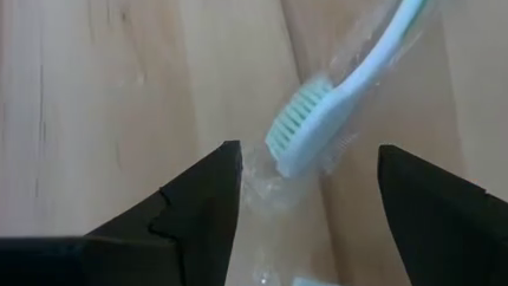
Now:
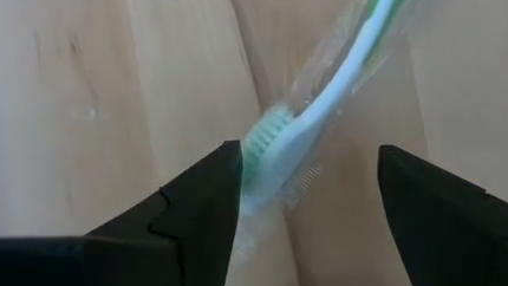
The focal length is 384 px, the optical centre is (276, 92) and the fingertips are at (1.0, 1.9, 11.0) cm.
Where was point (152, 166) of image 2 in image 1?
[195, 135]
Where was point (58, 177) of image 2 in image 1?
[108, 142]
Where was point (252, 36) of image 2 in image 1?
[293, 9]
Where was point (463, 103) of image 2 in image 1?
[494, 83]
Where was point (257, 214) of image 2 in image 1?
[294, 178]
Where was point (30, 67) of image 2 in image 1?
[82, 35]
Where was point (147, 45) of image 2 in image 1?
[192, 17]
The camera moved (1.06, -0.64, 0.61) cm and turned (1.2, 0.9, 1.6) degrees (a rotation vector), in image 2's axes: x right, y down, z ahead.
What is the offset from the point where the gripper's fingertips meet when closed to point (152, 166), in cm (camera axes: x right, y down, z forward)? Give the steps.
Match in image 1: (195, 135)
Lens distortion: small
With the camera's turn undone = (195, 135) rotated by (-1.2, -0.9, -1.6) degrees = (190, 146)
Disparity in x = 190 - 152 = 38 px
Pixels from centre = 190 - 276 = -86 px
Depth = (focal length · move right - pixels from centre · move ahead) / disparity = (384 · 1.06 - (-86) · 0.61) / 38 = (407.04 - (-52.46)) / 38 = 459.5 / 38 = 12.1 cm
Right of the camera = (x - centre x) · depth / focal length = (152 - 276) · 12.1 / 384 = -3.9 cm
Down from the camera = (y - centre y) · depth / focal length = (166 - 92) · 12.1 / 384 = 2.3 cm
Offset = (right, down, depth) - fingertips = (-3.9, 2.3, 12.1) - (1.0, 1.9, 11.0) = (-4.9, 0.4, 1.1) cm
Would the fingertips close on that exact spot? maybe
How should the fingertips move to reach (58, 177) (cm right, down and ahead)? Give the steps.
Match in image 1: (108, 142)
Lens distortion: small
With the camera's turn undone = (108, 142) rotated by (-1.2, -0.9, -1.6) degrees = (102, 155)
Disparity in x = 102 - 58 = 44 px
Pixels from centre = 102 - 276 = -174 px
Depth = (focal length · move right - pixels from centre · move ahead) / disparity = (384 · 1.06 - (-174) · 0.61) / 44 = (407.04 - (-106.14)) / 44 = 513.18 / 44 = 11.7 cm
Right of the camera = (x - centre x) · depth / focal length = (58 - 276) · 11.7 / 384 = -6.6 cm
Down from the camera = (y - centre y) · depth / focal length = (177 - 92) · 11.7 / 384 = 2.6 cm
Offset = (right, down, depth) - fingertips = (-6.6, 2.6, 11.7) - (1.0, 1.9, 11.0) = (-7.6, 0.7, 0.7) cm
Would the fingertips close on that exact spot? no
